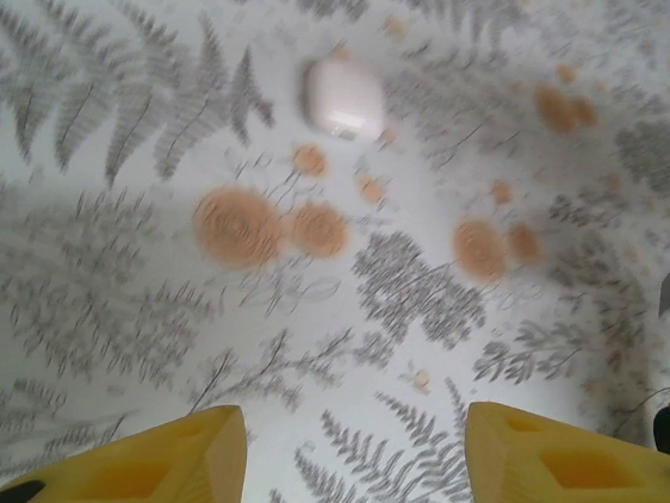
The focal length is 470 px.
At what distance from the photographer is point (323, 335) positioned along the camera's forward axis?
0.709 feet

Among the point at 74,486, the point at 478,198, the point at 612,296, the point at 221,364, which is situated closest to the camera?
the point at 74,486

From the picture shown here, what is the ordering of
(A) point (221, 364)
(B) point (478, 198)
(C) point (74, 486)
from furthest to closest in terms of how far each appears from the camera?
(B) point (478, 198), (A) point (221, 364), (C) point (74, 486)

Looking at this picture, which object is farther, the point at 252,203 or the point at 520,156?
the point at 520,156

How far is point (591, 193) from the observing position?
0.357 meters

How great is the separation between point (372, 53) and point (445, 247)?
13.4cm

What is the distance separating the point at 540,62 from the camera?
0.390 m

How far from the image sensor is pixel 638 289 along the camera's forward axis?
1.125ft

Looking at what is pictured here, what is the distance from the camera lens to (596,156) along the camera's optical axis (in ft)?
1.243

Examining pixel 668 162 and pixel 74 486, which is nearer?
pixel 74 486

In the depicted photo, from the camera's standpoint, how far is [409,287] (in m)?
0.248

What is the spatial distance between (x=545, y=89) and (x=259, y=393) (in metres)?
0.337

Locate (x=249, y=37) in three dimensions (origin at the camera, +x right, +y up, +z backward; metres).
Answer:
(-0.047, 0.118, -0.257)

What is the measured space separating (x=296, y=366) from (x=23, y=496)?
147 millimetres

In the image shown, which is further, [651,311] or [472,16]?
[472,16]

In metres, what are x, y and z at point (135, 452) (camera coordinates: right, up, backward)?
(-0.031, -0.031, -0.072)

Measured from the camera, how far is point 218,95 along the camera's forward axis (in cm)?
23.5

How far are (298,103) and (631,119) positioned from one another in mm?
350

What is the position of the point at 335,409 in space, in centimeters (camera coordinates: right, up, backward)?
(0.0, -7.1, -20.7)

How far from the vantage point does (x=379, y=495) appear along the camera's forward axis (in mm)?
202

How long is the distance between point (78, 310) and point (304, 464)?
10.9cm

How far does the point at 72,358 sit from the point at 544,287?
0.863 feet

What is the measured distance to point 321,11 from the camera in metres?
0.289
